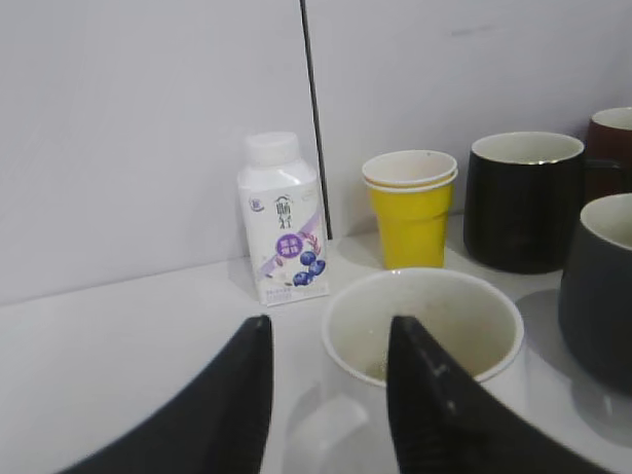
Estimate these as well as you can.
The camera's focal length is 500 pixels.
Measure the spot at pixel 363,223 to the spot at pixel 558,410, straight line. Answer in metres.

0.255 metres

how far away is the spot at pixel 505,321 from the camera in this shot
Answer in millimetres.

211 millimetres

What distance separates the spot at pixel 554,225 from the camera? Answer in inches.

14.8 inches

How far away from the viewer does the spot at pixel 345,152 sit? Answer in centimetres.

45.4 centimetres

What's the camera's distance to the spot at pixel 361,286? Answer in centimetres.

23.6 centimetres

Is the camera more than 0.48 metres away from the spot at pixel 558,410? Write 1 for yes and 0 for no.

0

